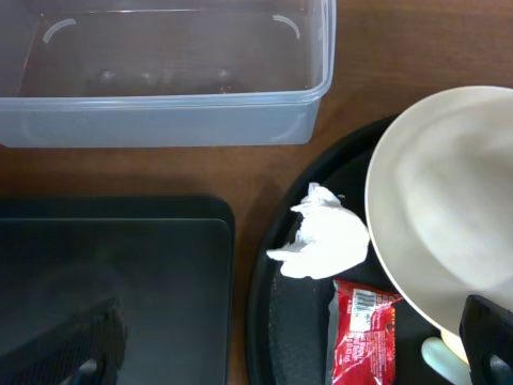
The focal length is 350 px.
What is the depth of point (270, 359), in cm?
26.1
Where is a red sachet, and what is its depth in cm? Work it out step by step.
Location: (362, 310)
Opposite edges: (328, 331), (393, 337)
Apparent size = √((393 - 328)² + (337 - 331)²) = 65 px
Actual size ≈ 5.0 cm
Depth = focal length · actual size / apparent size = 350 · 5.0 / 65 = 26.9 cm
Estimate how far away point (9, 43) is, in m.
0.336
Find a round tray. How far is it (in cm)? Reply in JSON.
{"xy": [286, 324], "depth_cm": 27.4}
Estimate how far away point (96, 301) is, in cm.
28.2
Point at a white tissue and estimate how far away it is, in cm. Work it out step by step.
Location: (329, 247)
Opposite edges: (295, 277), (346, 209)
Apparent size = √((346 - 295)² + (277 - 209)²) = 85 px
Actual size ≈ 6.8 cm
Depth = focal length · actual size / apparent size = 350 · 6.8 / 85 = 28.0 cm
